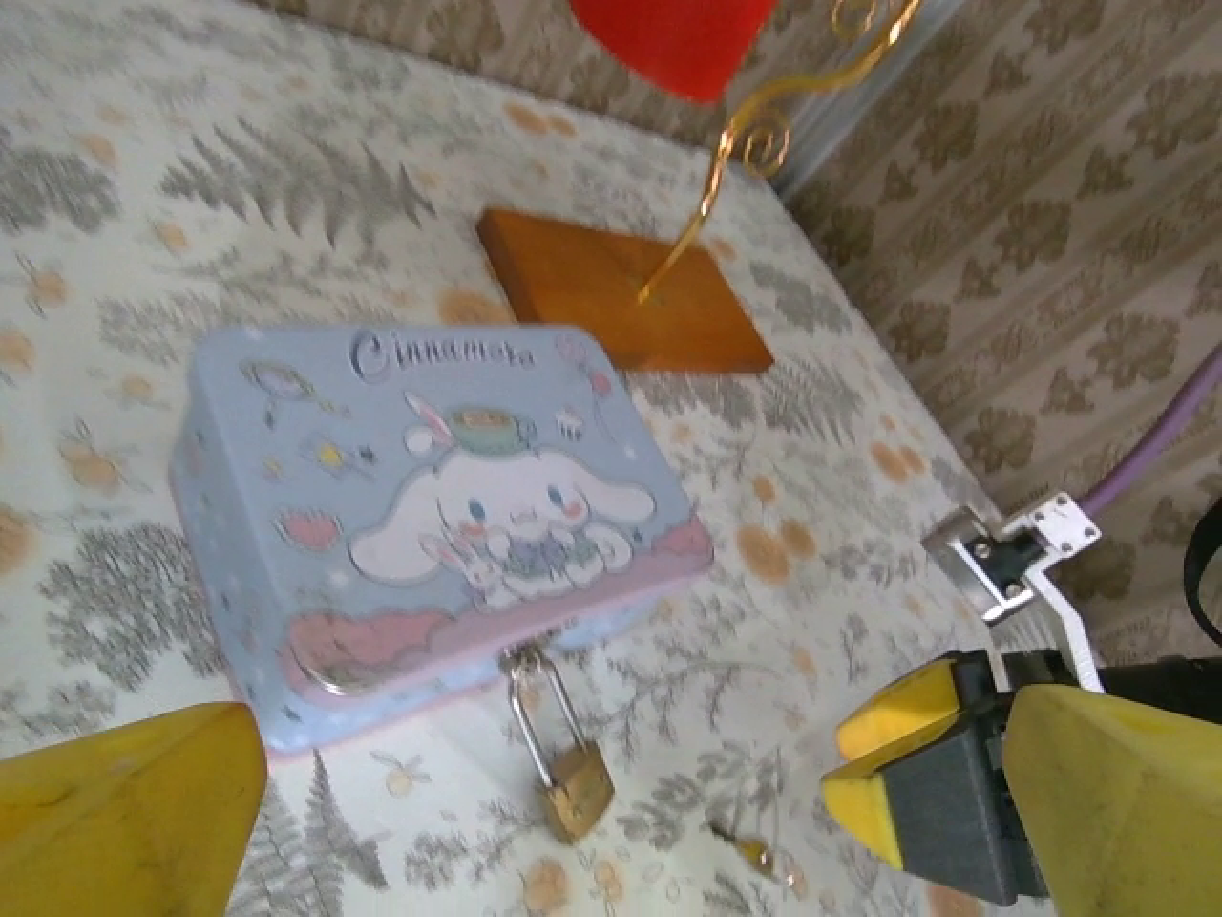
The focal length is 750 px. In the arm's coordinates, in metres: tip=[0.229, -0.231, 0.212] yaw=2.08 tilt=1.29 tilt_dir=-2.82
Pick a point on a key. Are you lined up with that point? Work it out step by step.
Key: at (749, 845)
Going straight down, the gripper lands: below the image
Gap right in the image ~ 0.187 m
Gap up in the image ~ 0.066 m
Image right, in the arm's axes = (cos(yaw), sin(yaw)) = (cos(2.08), sin(2.08)) = (-0.487, 0.873)
Image up, in the arm's axes = (-sin(yaw), cos(yaw)) = (-0.873, -0.487)
Move = gap right * image right + gap up * image up = 0.187 * (-0.487, 0.873) + 0.066 * (-0.873, -0.487) = (-0.149, 0.131) m
Target = tip + move = (0.229, -0.231) + (-0.149, 0.131) = (0.080, -0.100) m
Length of the move = sqrt((-0.149)**2 + 0.131**2) = 0.198 m
Lined up (within 0.02 m)? 0.198 >= 0.02, so no
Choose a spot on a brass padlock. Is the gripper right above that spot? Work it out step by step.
Brass padlock: at (569, 780)
Going straight down, the gripper lands: below the image
Gap right in the image ~ 0.083 m
Gap up in the image ~ 0.067 m
Image right, in the arm's axes = (cos(yaw), sin(yaw)) = (cos(2.08), sin(2.08)) = (-0.487, 0.873)
Image up, in the arm's axes = (-sin(yaw), cos(yaw)) = (-0.873, -0.487)
Move = gap right * image right + gap up * image up = 0.083 * (-0.487, 0.873) + 0.067 * (-0.873, -0.487) = (-0.099, 0.040) m
Target = tip + move = (0.229, -0.231) + (-0.099, 0.040) = (0.130, -0.191) m
Length of the move = sqrt((-0.099)**2 + 0.040**2) = 0.107 m
Lined up (within 0.02 m)? 0.107 >= 0.02, so no
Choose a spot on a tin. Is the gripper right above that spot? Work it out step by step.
Tin: at (421, 516)
Going straight down, the gripper lands: below the image
Gap right in the image ~ -0.006 m
Gap up in the image ~ 0.114 m
Image right, in the arm's axes = (cos(yaw), sin(yaw)) = (cos(2.08), sin(2.08)) = (-0.487, 0.873)
Image up, in the arm's axes = (-sin(yaw), cos(yaw)) = (-0.873, -0.487)
Move = gap right * image right + gap up * image up = -0.006 * (-0.487, 0.873) + 0.114 * (-0.873, -0.487) = (-0.097, -0.061) m
Target = tip + move = (0.229, -0.231) + (-0.097, -0.061) = (0.132, -0.292) m
Length of the move = sqrt((-0.097)**2 + (-0.061)**2) = 0.115 m
Lined up (within 0.02 m)? 0.115 >= 0.02, so no
